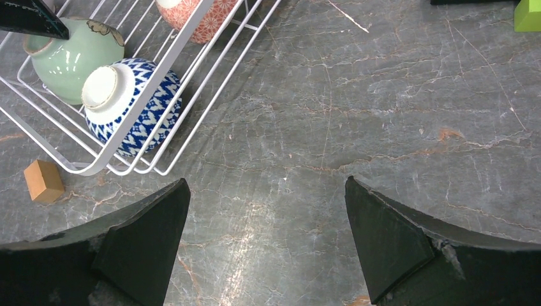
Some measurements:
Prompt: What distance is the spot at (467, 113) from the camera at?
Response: It's roughly 0.243 m from the lens.

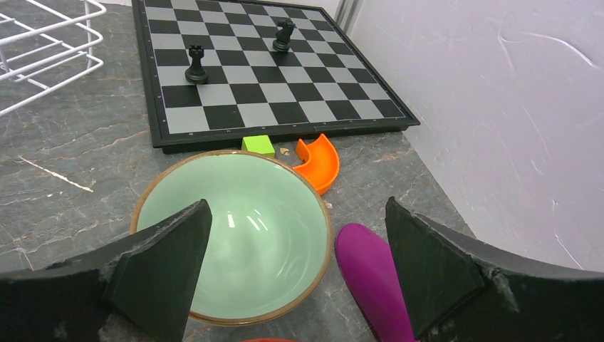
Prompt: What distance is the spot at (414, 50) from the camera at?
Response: It's roughly 0.428 m from the lens.

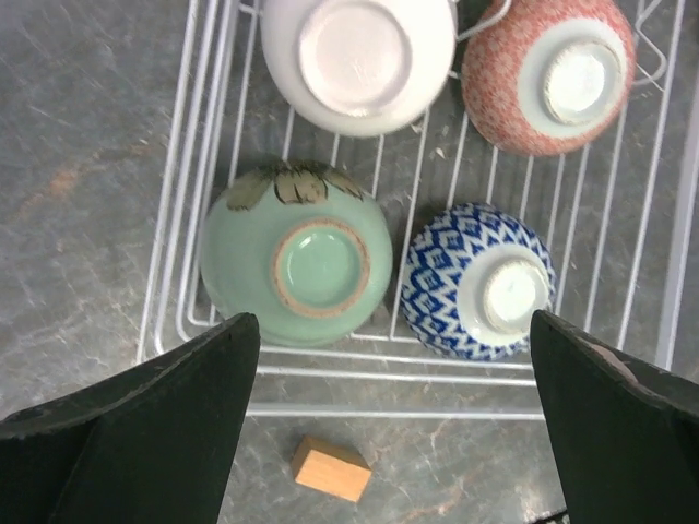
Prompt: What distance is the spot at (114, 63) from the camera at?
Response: It's roughly 0.296 m from the lens.

